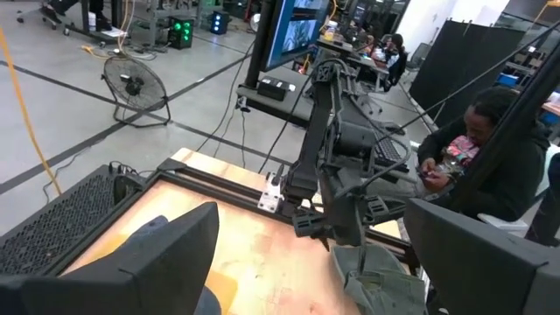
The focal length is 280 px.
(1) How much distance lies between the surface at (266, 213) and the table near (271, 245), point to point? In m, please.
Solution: I get 0.10 m.
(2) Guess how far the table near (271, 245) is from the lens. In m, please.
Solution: 0.70 m or so.
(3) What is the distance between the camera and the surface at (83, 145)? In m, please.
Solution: Somewhere near 2.23 m.
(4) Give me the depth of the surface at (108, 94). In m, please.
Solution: 3.01 m, roughly.
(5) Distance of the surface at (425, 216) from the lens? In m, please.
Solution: Approximately 0.09 m.
